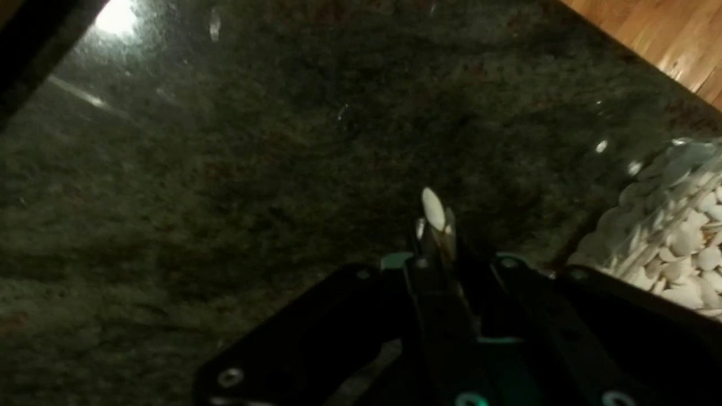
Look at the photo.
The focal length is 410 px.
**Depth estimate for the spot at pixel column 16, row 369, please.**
29.0 cm

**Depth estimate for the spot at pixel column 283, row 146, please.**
25.2 cm

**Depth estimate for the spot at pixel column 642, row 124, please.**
25.9 cm

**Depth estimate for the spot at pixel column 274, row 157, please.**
25.4 cm

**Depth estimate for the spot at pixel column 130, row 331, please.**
28.6 cm

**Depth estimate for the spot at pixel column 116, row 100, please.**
24.1 cm

